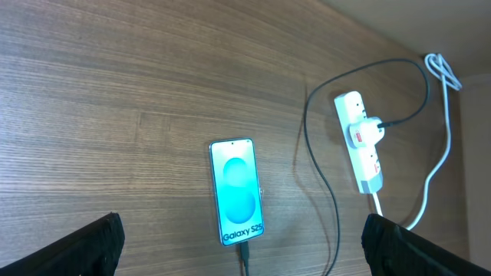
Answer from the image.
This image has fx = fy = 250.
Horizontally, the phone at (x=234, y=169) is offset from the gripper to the left.
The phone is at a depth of 361 millimeters.
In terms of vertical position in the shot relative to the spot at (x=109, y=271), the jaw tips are further up.
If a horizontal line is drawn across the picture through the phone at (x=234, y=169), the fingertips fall below it.
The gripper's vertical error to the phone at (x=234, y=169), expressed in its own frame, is 126 millimeters down.
